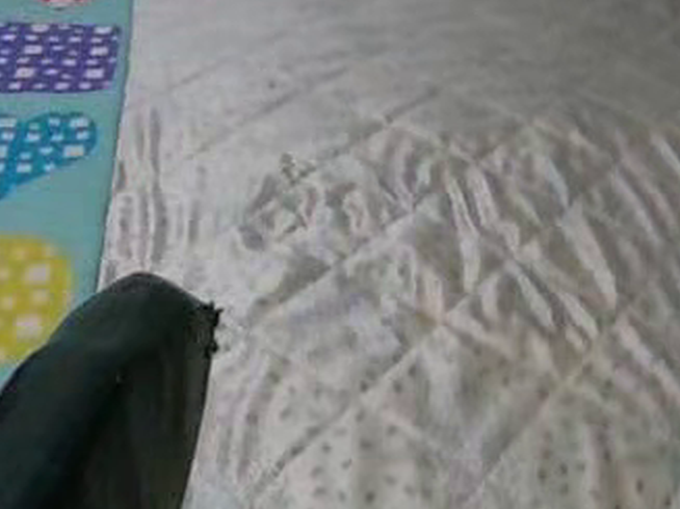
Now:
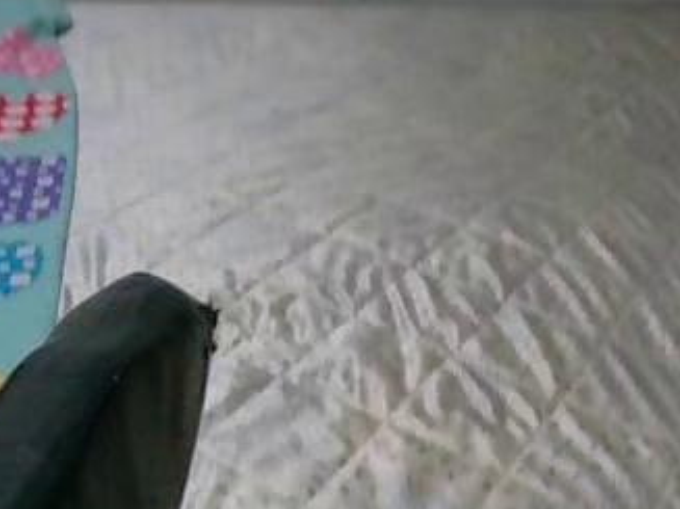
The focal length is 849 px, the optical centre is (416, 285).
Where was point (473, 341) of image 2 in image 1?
[534, 245]
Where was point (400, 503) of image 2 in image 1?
[453, 404]
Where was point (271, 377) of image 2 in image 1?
[326, 267]
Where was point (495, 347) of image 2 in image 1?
[557, 253]
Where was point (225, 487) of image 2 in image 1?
[277, 375]
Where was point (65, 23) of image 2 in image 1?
out of view
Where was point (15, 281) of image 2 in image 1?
[69, 152]
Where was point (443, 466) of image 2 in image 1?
[499, 370]
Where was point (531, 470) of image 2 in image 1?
[588, 381]
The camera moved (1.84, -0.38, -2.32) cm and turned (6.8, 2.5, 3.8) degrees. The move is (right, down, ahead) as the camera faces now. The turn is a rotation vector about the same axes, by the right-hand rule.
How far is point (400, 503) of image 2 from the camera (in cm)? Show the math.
Match in image 1: (453, 404)
Lens distortion: small
Corrected for the turn = (453, 404) rotated by (-6.8, -2.5, -3.8) degrees = (428, 507)
Shift in x = 428 - 400 = 28 px
Pixels from centre = 428 - 416 = 12 px
Depth = (focal length * move right - pixels from centre * move ahead) / shift = (849 * 1.84 - 12 * (-2.32)) / 28 = (1562.16 - (-27.84)) / 28 = 1590 / 28 = 56.8 cm
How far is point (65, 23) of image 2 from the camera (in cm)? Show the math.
Match in image 1: out of view, so can't triangulate
Depth by eye: about 120.2 cm
